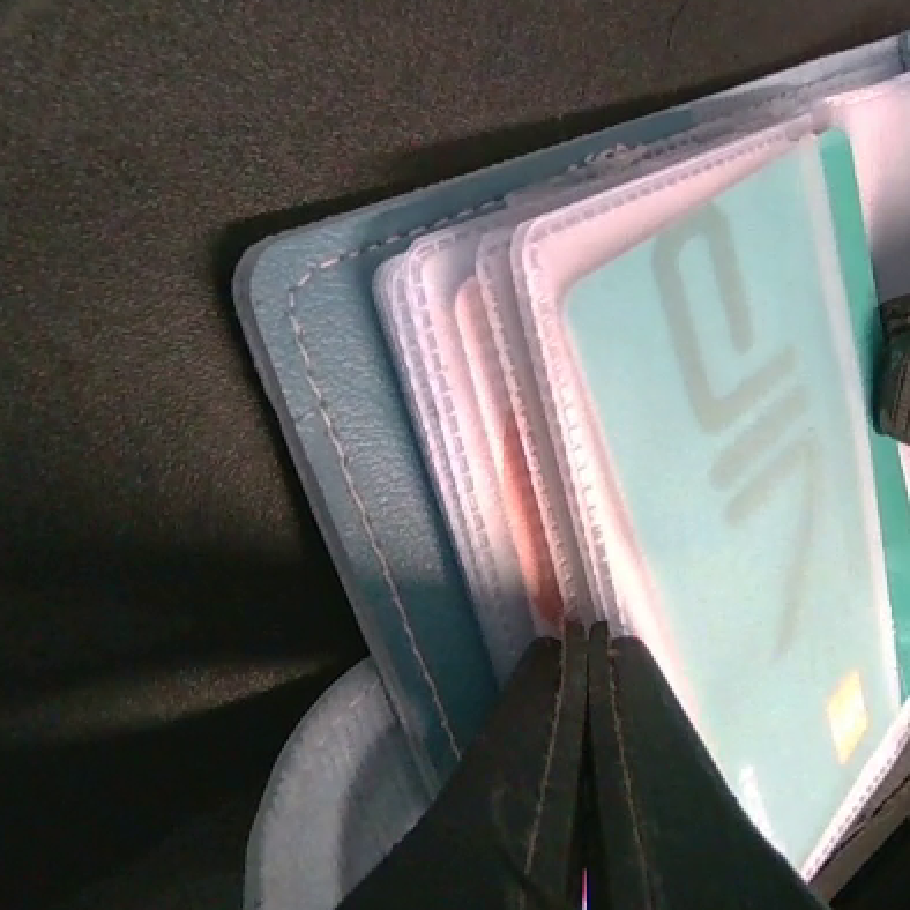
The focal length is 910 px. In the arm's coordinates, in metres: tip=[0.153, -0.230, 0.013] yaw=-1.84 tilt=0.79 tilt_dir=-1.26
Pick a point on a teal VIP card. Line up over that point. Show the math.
Teal VIP card: at (758, 557)
Where the gripper would land: (526, 655)
Error right in the image: about 0.024 m
Error up in the image: about 0.011 m
Image right, in the arm's axes = (cos(yaw), sin(yaw)) = (cos(-1.84), sin(-1.84)) = (-0.266, -0.964)
Image up, in the arm's axes = (-sin(yaw), cos(yaw)) = (0.964, -0.266)
Move = error right * image right + error up * image up = 0.024 * (-0.266, -0.964) + 0.011 * (0.964, -0.266) = (0.004, -0.026) m
Goal = tip + move = (0.153, -0.230) + (0.004, -0.026) = (0.157, -0.256) m
Length of the move = sqrt(0.004^2 + (-0.026)^2) = 0.026 m
Lined up before moving (within 0.02 m)? 0.026 >= 0.02, so no
